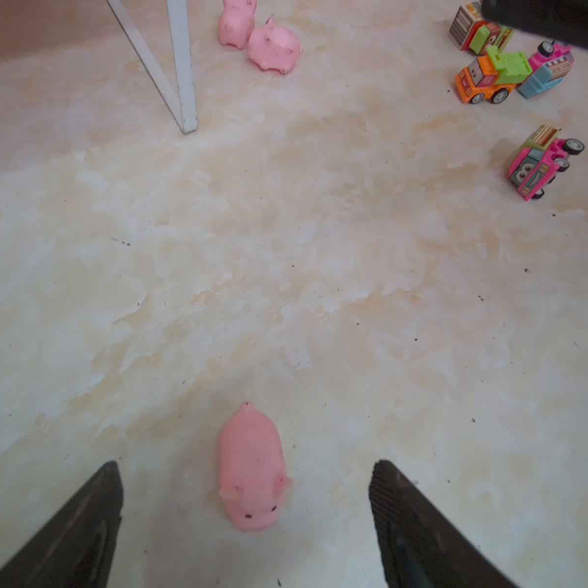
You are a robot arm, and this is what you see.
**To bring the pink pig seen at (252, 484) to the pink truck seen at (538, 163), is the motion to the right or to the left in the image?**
Right.

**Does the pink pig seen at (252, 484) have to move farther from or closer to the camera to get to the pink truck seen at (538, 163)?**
Farther.

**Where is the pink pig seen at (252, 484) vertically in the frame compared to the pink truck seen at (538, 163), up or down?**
Down.

